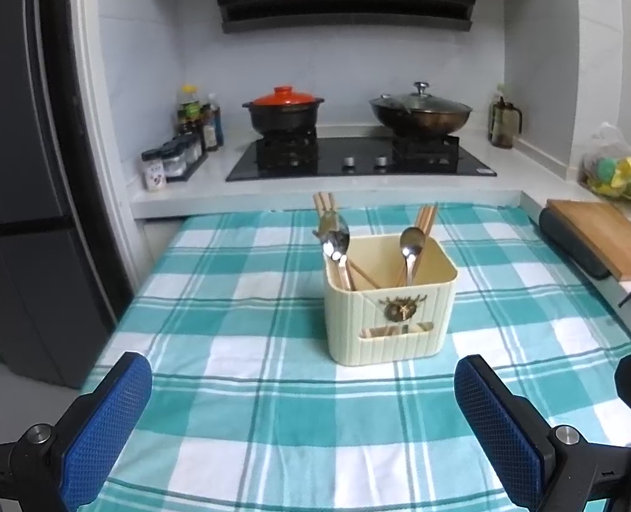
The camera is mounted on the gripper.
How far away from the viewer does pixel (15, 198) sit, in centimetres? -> 76.8
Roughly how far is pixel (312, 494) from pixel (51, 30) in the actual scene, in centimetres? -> 97.7
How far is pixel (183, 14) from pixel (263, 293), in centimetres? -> 112.6
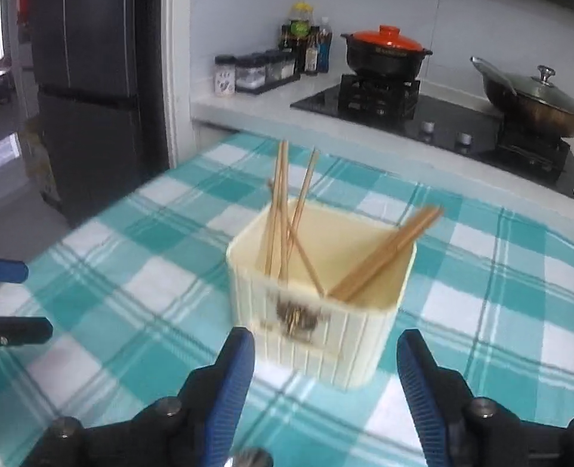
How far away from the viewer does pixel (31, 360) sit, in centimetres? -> 33.8
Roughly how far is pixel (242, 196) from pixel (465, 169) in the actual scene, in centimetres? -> 42.2
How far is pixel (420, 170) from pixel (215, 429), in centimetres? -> 66.6
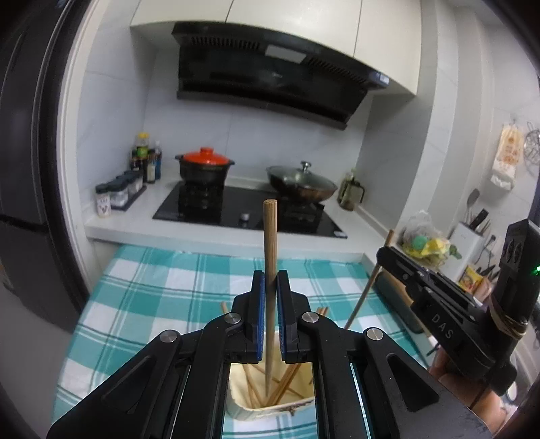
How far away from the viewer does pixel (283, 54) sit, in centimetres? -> 61.6
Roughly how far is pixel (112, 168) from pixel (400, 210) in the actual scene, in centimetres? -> 123.1
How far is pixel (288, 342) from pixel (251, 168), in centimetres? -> 107.8
